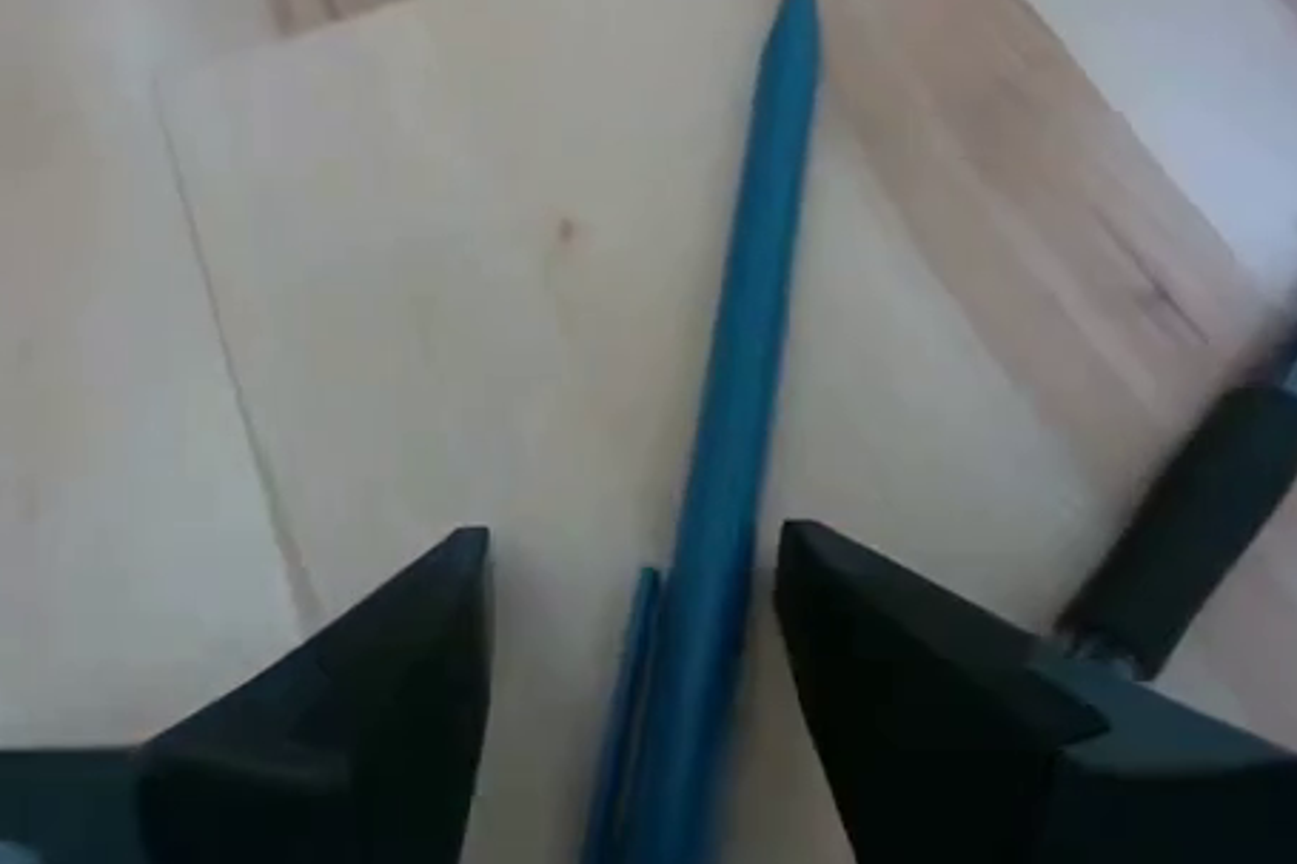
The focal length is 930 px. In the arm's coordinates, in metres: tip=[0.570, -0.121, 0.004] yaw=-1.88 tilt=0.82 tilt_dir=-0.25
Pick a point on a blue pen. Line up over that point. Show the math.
Blue pen: at (736, 426)
Spot straight below the gripper: (633, 566)
Gap right in the image ≈ 0.013 m
Gap up in the image ≈ 0.013 m
Image right, in the arm's axes = (cos(yaw), sin(yaw)) = (cos(-1.88), sin(-1.88)) = (-0.304, -0.953)
Image up, in the arm's axes = (-sin(yaw), cos(yaw)) = (0.953, -0.304)
Move = gap right * image right + gap up * image up = 0.013 * (-0.304, -0.953) + 0.013 * (0.953, -0.304) = (0.008, -0.016) m
New position = tip + move = (0.570, -0.121) + (0.008, -0.016) = (0.578, -0.137) m
Length of the move = sqrt(0.008^2 + (-0.016)^2) = 0.018 m
Lined up to begin with (within 0.02 m)? 0.018 < 0.02, so yes
